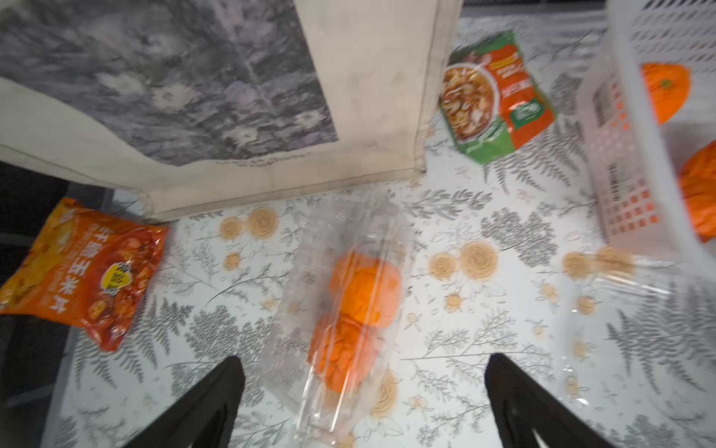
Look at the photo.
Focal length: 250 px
(1) How far off are the gripper fingertips from the container at column 334, row 327, in centimetres?
Solution: About 12.8 centimeters from the container at column 334, row 327.
(2) How far in front of the end effector tip, along its axis, is the white basket at column 637, row 153, in centimetres?
Solution: Around 15.4 centimeters forward.
(3) is the white basket at column 637, row 153 on the gripper's right side
(Y/N)
Solution: Y
(4) For alignment with the white basket at column 637, row 153, how much vertical motion in the tool frame does the gripper need, in centimetres?
Solution: Should be 4.1 centimeters up.
